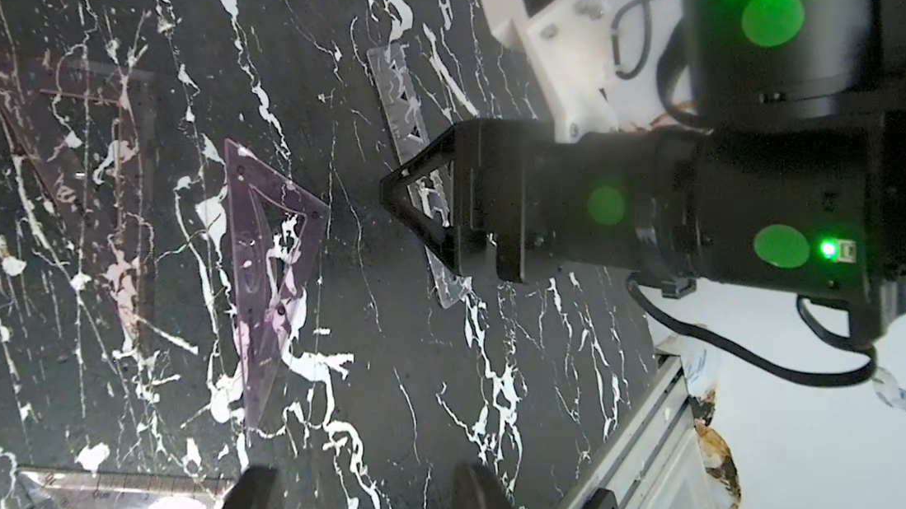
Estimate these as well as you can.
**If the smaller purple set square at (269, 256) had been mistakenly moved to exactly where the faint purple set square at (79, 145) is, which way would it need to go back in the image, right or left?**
Right

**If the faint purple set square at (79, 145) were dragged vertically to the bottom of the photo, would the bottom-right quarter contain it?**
No

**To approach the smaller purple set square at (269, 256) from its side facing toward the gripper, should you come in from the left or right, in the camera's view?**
Right

